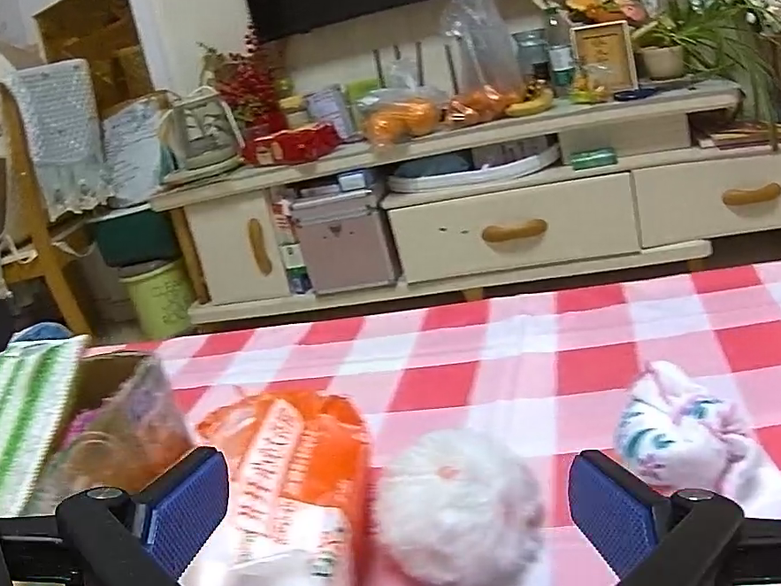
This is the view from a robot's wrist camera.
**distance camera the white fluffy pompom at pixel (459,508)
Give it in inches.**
9.4 inches.

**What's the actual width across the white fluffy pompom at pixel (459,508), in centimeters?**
6.4 centimeters.

